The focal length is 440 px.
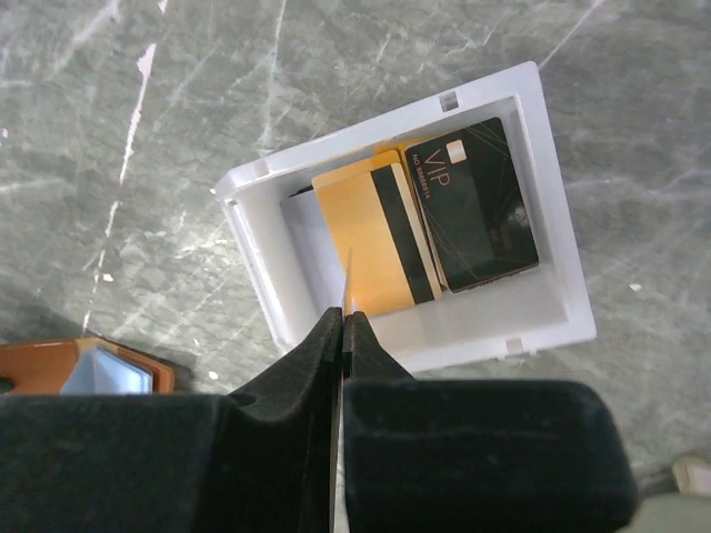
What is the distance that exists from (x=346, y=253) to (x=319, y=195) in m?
0.04

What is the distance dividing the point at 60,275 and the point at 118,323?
6.1cm

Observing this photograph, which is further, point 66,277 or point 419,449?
point 66,277

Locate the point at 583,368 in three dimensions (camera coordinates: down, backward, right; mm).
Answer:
(67, -276, 140)

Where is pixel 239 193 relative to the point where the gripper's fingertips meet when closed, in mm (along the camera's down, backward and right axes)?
(-53, -77, -61)

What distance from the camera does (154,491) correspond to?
1.15 inches

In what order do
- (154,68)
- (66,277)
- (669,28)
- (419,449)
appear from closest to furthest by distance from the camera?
1. (419,449)
2. (669,28)
3. (154,68)
4. (66,277)

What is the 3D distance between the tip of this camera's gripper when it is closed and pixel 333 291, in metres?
0.15

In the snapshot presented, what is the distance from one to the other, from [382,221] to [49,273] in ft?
0.94

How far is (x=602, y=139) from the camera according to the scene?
0.24 metres

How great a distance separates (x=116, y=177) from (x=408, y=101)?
215 millimetres

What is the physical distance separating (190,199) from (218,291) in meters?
0.07

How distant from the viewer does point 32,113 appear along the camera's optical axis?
0.31 meters

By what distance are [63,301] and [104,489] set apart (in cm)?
40.0

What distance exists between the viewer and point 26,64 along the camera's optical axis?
30.3cm

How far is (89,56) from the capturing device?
0.954ft

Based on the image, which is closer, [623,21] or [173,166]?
[623,21]

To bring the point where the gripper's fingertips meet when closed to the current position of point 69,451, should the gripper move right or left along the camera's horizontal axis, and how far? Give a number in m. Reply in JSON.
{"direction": "left", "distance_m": 0.018}

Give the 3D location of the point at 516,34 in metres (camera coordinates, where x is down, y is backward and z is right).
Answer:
(-0.123, -0.233, 0.082)

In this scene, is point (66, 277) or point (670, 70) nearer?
point (670, 70)

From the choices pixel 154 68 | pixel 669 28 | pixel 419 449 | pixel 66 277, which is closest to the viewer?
pixel 419 449

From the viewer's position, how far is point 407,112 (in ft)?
0.60

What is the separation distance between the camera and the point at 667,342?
0.26 m

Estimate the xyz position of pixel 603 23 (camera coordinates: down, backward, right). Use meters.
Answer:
(-0.123, -0.223, 0.124)

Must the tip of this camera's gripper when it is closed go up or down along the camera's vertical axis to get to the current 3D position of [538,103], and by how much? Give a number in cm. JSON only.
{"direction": "up", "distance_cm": 8.0}

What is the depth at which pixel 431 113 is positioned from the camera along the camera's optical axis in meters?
0.18

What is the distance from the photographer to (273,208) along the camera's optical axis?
0.28 metres
